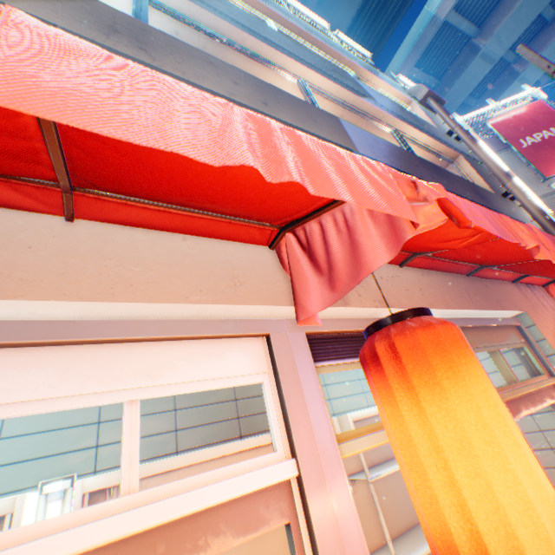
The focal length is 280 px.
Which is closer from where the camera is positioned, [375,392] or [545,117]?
[375,392]

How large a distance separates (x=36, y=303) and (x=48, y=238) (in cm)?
33

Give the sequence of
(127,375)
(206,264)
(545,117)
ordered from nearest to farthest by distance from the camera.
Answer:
(127,375)
(206,264)
(545,117)

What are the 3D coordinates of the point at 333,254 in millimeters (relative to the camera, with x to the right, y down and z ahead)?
(296, -122, 1471)

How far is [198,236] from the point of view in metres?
1.77

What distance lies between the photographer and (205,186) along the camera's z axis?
3.68ft

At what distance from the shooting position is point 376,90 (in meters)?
9.01

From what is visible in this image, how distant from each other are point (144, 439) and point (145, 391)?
1.80 metres

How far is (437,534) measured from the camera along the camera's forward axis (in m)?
0.90

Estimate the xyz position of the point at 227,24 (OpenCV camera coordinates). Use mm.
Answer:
(-805, -4081, 4480)

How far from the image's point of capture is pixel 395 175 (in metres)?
1.15

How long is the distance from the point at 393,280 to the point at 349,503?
176 cm

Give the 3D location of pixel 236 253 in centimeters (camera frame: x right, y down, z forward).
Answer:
(-27, -16, 183)

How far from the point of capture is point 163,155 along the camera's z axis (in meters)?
0.94

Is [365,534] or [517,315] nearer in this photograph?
[365,534]

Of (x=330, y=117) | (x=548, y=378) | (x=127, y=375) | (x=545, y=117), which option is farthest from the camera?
(x=545, y=117)

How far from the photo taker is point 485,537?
0.80m

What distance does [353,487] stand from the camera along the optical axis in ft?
10.7

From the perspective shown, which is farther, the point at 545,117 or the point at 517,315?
the point at 545,117

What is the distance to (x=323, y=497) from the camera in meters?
1.37

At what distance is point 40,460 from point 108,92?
300 cm

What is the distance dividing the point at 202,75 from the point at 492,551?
157 inches

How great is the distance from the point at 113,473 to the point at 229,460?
1180 mm
